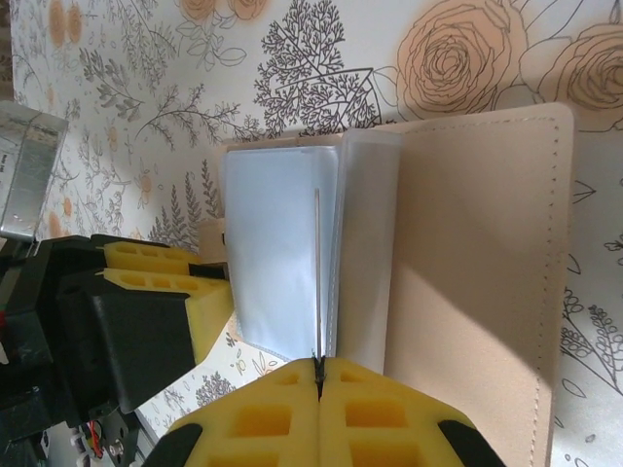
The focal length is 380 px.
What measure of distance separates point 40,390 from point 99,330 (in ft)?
0.09

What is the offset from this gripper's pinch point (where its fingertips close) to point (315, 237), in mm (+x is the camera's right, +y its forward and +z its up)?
(-1, 38, 34)

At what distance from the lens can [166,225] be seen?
24.7cm

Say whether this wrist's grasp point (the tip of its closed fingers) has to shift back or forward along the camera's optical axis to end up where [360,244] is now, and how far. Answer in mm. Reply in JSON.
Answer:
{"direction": "forward", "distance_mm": 31}

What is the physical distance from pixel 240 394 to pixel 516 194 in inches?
3.41

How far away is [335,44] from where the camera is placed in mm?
145

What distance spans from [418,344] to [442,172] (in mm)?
59

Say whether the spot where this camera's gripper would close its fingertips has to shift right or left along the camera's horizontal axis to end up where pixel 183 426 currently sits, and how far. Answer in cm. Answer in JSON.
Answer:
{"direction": "left", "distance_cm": 2.3}

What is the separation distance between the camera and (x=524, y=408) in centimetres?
11.0

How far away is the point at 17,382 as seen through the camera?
13.0 centimetres

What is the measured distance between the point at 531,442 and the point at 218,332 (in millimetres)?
134

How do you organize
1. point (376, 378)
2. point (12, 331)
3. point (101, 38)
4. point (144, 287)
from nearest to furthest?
point (376, 378)
point (12, 331)
point (144, 287)
point (101, 38)

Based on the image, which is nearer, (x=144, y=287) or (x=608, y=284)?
(x=608, y=284)

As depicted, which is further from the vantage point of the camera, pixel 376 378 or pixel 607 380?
pixel 607 380

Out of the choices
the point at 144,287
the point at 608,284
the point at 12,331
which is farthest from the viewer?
the point at 144,287

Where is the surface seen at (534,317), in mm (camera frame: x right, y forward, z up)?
(61, 104, -23)

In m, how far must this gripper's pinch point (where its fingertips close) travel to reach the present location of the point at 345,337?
0.04

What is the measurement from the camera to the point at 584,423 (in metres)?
0.11

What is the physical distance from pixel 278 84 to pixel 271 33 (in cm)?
2.2

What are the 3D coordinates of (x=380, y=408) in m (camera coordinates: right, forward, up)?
(0.012, 0.070, -0.032)

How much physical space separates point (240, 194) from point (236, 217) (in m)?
0.01

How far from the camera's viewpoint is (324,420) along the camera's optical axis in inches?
2.46

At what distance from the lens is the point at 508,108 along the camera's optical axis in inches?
4.33

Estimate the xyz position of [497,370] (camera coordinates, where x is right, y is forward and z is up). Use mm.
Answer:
(55, 113, -41)

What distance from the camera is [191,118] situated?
0.699ft

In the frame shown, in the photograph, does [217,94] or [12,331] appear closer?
[12,331]

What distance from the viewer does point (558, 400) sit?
112 millimetres
